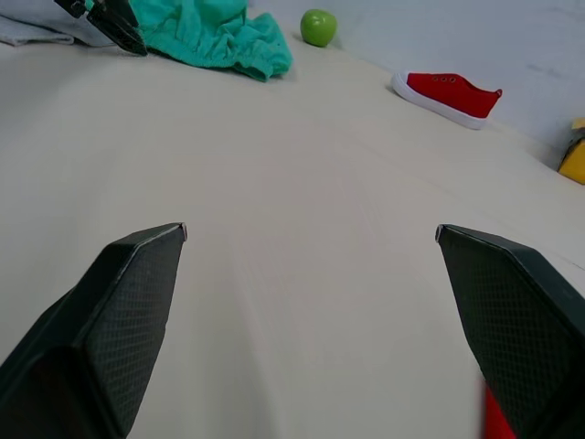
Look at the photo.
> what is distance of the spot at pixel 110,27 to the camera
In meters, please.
0.383 m.
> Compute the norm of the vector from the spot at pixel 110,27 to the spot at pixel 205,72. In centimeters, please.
13.5 cm.
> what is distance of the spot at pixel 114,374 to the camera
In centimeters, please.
6.1 cm.
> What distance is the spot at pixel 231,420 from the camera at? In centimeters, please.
13.7 cm.
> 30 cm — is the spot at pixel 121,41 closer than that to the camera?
No.
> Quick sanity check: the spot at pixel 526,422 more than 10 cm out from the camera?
No.
